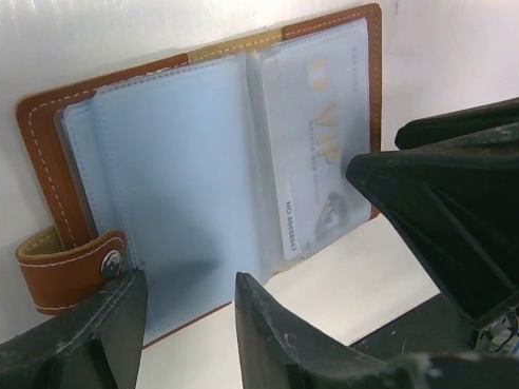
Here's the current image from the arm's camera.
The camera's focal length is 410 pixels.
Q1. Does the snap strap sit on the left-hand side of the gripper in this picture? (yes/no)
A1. Yes

